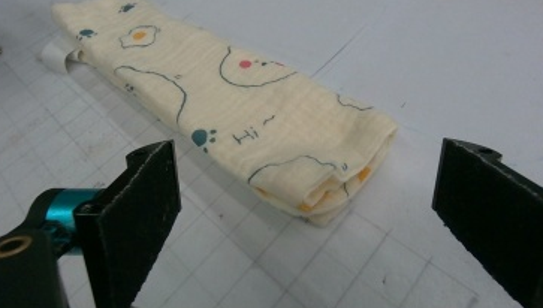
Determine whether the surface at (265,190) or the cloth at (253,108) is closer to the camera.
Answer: The surface at (265,190)
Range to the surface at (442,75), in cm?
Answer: 19.3 cm
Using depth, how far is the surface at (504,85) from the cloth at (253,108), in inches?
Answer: 5.6 in
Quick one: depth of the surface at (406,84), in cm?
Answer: 19.4 cm
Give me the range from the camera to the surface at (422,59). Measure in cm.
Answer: 20.3 cm
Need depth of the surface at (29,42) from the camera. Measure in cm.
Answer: 31.2 cm
